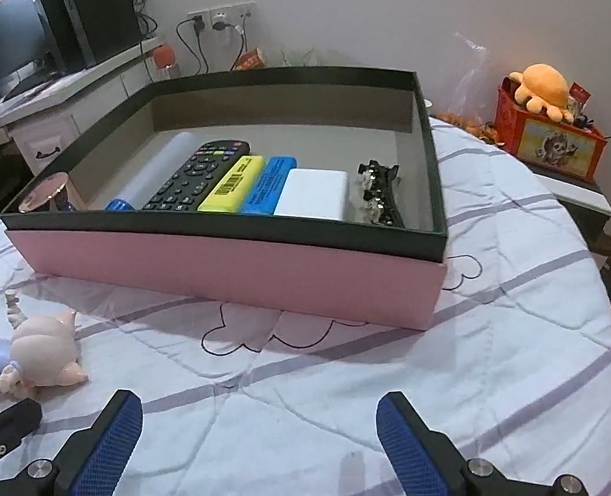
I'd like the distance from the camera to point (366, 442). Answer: About 128 mm.
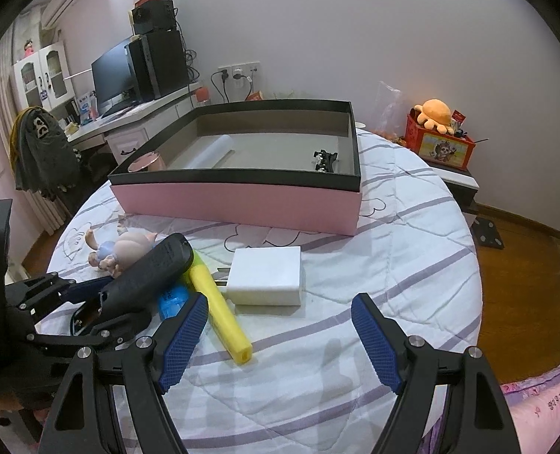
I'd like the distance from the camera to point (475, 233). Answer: About 1036 mm.
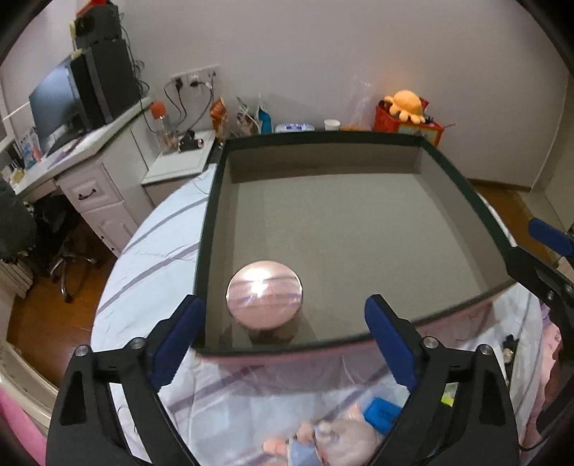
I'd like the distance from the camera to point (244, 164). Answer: About 266 mm.
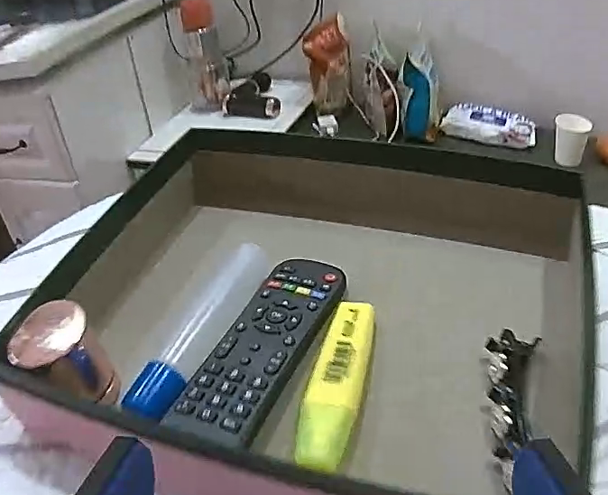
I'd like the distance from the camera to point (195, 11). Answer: About 1088 mm.
